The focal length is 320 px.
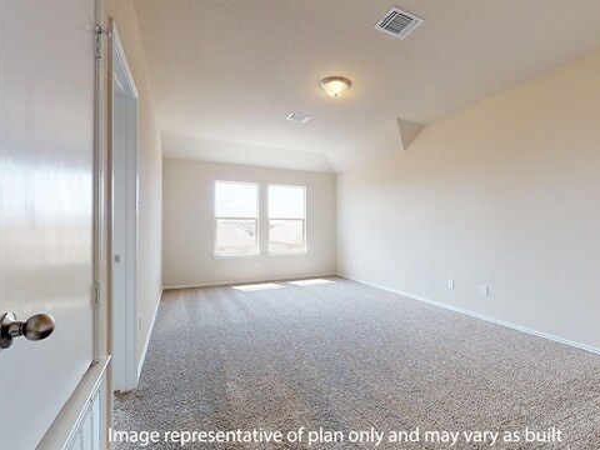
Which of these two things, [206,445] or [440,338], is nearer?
[206,445]

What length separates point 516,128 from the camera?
3.23m

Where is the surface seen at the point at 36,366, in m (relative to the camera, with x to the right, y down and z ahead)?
(-0.62, 0.34, 0.84)

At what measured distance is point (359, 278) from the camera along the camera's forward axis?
625cm

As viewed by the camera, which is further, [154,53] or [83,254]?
[154,53]

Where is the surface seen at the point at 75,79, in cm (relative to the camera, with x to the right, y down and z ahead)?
(-70, -46, 109)

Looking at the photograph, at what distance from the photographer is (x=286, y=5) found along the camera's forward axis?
2306 mm

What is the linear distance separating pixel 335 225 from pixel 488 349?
4665mm

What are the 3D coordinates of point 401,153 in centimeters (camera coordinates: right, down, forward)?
(166, -115, 496)

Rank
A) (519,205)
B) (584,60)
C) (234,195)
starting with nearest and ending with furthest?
(584,60) → (519,205) → (234,195)

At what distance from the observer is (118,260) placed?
7.44 feet

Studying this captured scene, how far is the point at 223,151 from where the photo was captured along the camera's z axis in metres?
5.98

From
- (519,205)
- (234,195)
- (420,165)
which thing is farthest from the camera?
(234,195)

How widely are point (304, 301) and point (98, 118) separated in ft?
12.6

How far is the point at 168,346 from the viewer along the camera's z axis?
10.1 feet

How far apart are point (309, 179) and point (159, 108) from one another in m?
3.39

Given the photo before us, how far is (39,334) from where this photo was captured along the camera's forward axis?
719 millimetres

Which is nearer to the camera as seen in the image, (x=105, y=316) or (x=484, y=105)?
(x=105, y=316)

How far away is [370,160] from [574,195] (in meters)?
3.38

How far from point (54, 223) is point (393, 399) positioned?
2.00 meters

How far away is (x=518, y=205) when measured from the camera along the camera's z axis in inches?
127

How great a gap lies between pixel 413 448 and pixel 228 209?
5455mm

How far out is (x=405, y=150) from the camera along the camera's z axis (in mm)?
4874
